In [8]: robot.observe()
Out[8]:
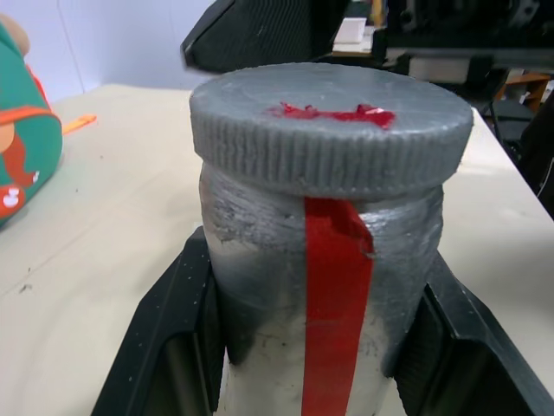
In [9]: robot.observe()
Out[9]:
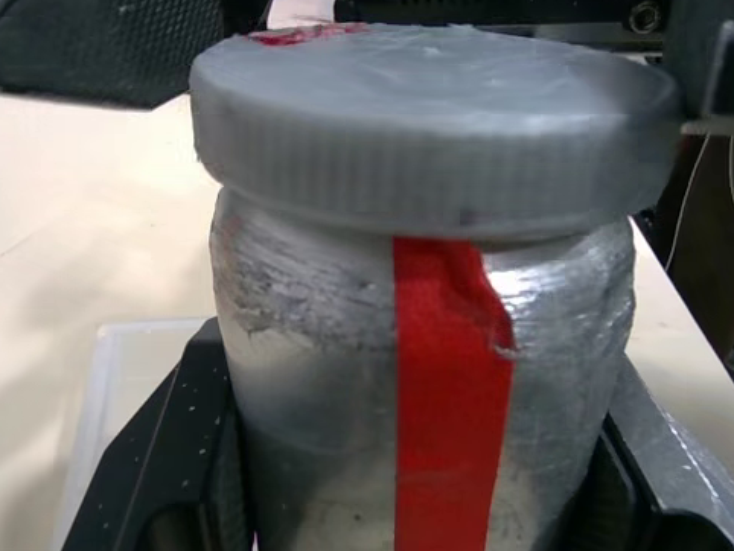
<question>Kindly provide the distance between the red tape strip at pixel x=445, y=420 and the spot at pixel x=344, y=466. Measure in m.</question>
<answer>0.012</answer>
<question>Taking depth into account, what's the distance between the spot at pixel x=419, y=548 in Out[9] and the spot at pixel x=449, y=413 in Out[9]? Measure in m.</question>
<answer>0.018</answer>
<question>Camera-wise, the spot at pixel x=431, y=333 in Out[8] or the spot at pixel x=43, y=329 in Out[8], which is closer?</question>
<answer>spot at pixel x=431, y=333 in Out[8]</answer>
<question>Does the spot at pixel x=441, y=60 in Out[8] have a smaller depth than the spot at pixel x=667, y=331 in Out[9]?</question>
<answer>yes</answer>
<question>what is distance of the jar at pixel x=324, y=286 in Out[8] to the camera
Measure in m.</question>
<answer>0.055</answer>
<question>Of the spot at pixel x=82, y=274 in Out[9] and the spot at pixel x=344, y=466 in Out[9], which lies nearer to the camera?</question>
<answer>spot at pixel x=344, y=466 in Out[9]</answer>
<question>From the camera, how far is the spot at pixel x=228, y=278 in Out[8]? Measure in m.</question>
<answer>0.062</answer>
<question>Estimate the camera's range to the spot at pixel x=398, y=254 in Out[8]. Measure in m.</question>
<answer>0.055</answer>
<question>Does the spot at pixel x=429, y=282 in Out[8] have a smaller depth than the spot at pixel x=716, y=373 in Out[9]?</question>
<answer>yes</answer>
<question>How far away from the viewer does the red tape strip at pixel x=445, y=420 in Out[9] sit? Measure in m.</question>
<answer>0.056</answer>
